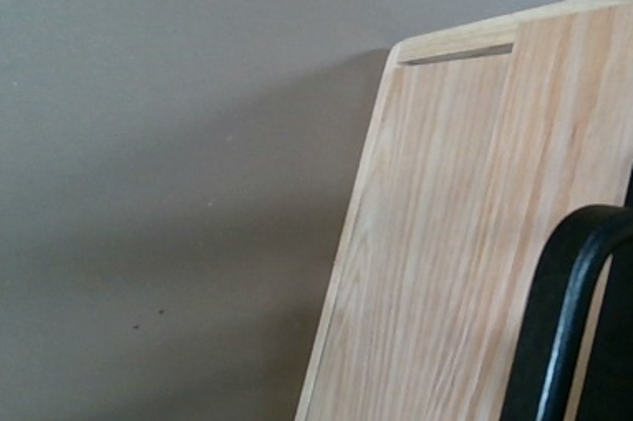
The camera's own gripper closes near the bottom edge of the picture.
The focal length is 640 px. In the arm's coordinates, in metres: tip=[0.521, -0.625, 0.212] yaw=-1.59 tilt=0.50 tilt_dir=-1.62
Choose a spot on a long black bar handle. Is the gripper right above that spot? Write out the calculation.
Long black bar handle: at (539, 380)
Going straight down, the gripper lands at: (200, 246)
Error right in the picture ≈ 0.022 m
Error up in the picture ≈ 0.020 m, after correcting for the viewing angle (in raw pixels, the point is below the landing spot)
Picture right, in the arm's axes = (cos(yaw), sin(yaw)) = (cos(-1.59), sin(-1.59)) = (-0.019, -1.000)
Picture up, in the arm's axes = (-sin(yaw), cos(yaw)) = (1.000, -0.019)
Move = error right × picture right + error up × picture up = 0.022 × (-0.019, -1.000) + 0.020 × (1.000, -0.019) = (0.020, -0.022) m
Goal = tip + move = (0.521, -0.625) + (0.020, -0.022) = (0.541, -0.647) m
Length of the move = √(0.020² + (-0.022)²) = 0.030 m
Lined up (within 0.02 m)? 0.030 ≥ 0.02, so no
